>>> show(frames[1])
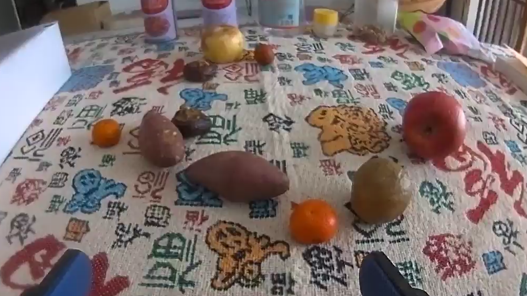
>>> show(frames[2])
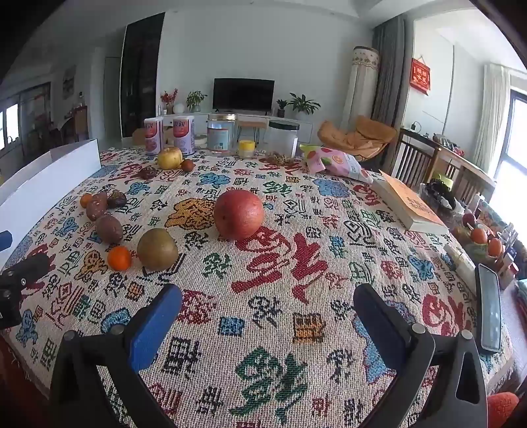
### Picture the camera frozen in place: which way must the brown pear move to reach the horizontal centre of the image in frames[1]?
left

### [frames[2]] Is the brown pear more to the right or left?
left

